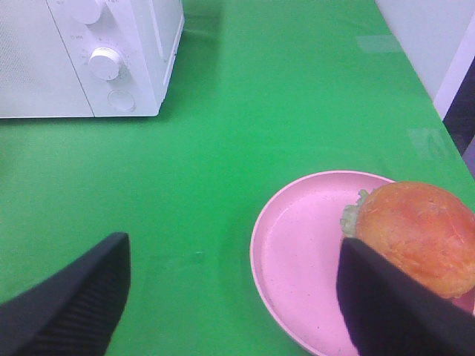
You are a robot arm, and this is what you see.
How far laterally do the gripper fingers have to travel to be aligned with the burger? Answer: 12.1 cm to the right
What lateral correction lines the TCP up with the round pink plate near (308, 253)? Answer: 6.7 cm to the right
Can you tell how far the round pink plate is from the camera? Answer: 33.8 cm
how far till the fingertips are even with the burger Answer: 10.9 cm
